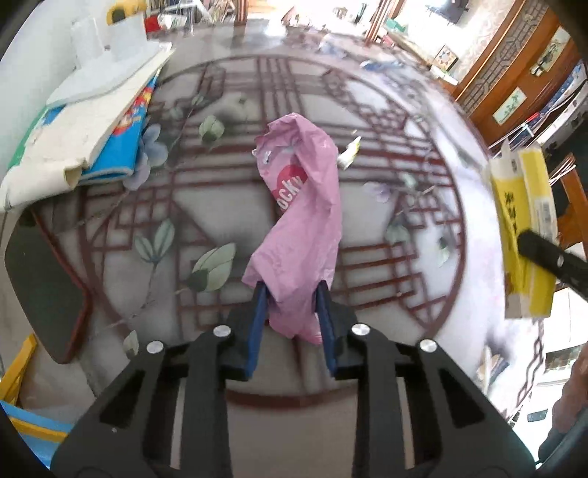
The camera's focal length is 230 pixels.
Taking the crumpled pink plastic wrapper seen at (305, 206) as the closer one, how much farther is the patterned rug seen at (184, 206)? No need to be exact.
about 3 cm
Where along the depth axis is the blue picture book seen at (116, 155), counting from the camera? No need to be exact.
about 15 cm
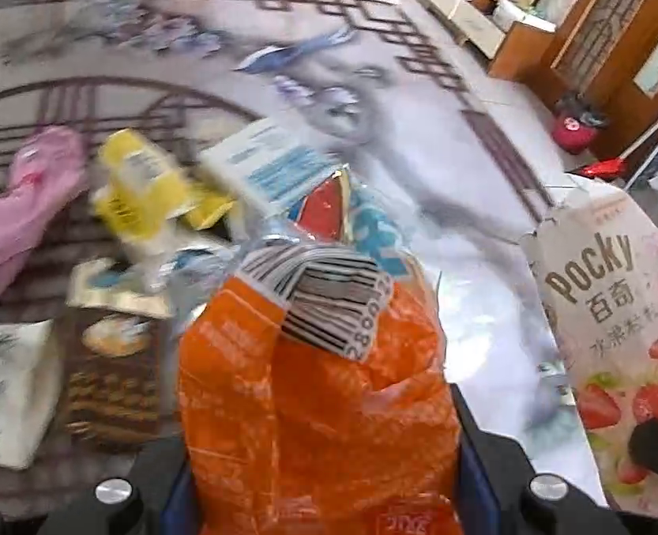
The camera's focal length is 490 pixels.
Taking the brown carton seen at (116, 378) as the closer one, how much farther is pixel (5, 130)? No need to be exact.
about 11 cm
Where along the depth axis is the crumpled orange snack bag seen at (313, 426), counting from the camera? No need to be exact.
about 8 cm
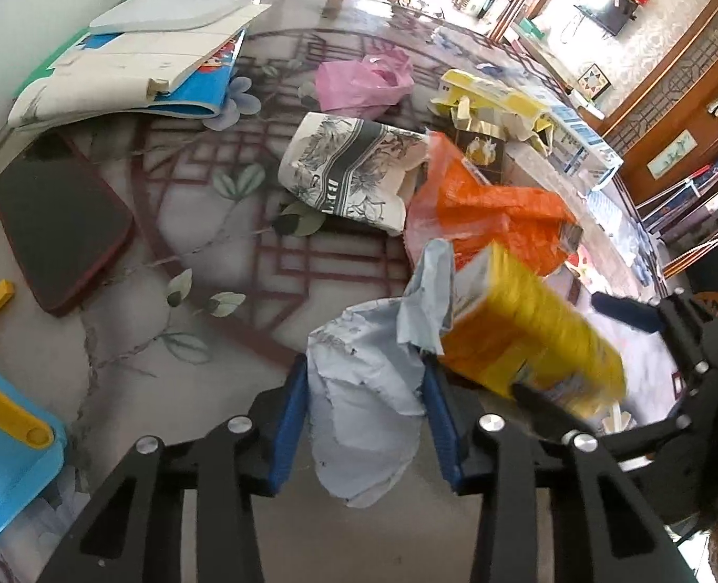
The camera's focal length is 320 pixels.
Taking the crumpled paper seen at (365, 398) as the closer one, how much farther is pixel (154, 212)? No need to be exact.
about 7 cm
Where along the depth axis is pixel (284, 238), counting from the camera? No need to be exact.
about 18 cm
